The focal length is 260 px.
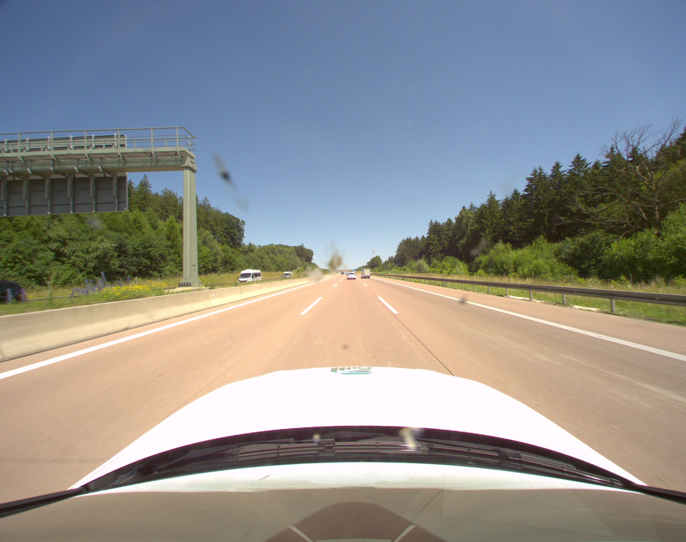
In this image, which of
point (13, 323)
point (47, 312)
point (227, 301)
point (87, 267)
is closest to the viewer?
point (13, 323)

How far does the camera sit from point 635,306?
9992 mm

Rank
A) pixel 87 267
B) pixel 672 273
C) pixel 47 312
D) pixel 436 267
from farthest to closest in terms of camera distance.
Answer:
pixel 436 267 → pixel 87 267 → pixel 672 273 → pixel 47 312

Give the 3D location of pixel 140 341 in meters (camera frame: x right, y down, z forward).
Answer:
(-4.84, 1.66, 6.01)

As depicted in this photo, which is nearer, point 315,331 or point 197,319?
point 315,331

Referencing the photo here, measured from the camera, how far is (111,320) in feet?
23.1

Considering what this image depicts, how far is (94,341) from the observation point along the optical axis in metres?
6.05

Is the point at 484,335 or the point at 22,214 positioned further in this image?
the point at 22,214

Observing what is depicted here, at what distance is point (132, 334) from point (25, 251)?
37.4 m

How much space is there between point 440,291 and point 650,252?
22.5 metres

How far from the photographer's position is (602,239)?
123 feet

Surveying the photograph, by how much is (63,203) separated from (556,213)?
242 ft

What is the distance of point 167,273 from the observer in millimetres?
47624

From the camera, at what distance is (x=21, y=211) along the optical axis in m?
13.4

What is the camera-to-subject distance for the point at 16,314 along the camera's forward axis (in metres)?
5.16

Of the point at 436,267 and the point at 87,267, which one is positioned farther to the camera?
the point at 436,267

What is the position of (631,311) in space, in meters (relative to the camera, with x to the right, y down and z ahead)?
(10.08, 1.48, 9.13)

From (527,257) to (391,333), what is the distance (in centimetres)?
3984

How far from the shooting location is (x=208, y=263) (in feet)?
207

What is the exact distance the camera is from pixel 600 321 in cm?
716

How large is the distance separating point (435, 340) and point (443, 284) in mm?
21399

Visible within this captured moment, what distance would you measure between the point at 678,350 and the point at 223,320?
10859 millimetres

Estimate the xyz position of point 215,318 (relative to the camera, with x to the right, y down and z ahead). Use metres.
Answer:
(-4.61, 1.68, 8.96)
